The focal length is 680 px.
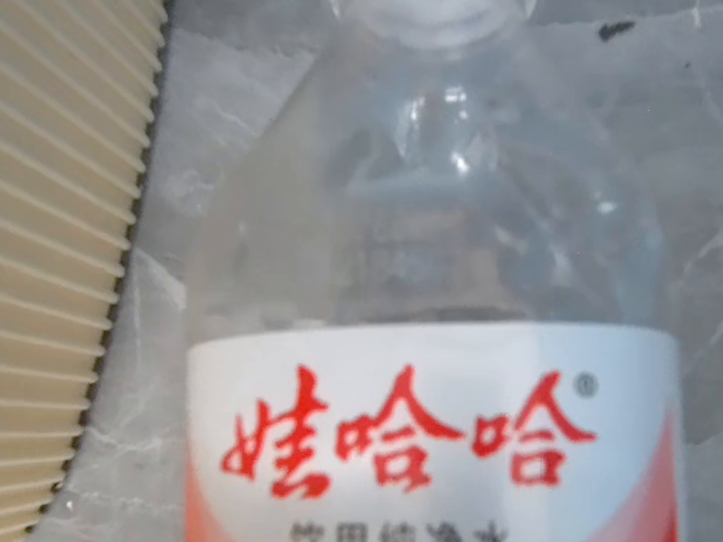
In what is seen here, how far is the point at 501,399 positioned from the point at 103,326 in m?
0.103

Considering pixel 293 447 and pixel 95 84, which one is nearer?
pixel 293 447

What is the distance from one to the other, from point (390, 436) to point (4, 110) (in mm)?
84

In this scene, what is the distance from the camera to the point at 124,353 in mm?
145

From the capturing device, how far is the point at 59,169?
0.412ft

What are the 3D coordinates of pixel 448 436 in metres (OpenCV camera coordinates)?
(0.008, 0.015, 0.061)

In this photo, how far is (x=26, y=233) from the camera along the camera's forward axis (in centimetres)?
12.0

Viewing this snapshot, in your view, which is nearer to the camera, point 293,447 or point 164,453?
point 293,447

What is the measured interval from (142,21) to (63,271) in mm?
51

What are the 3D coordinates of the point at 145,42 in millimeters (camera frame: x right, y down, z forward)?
(-43, -42, 150)

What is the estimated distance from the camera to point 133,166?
0.147 m

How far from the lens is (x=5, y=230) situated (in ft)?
0.377

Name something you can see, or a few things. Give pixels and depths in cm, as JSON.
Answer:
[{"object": "red-and-white labelled bottle", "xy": [433, 448], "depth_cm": 6.1}]

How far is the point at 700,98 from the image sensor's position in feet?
0.417

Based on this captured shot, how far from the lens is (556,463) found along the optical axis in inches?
2.37

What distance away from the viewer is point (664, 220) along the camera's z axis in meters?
0.124
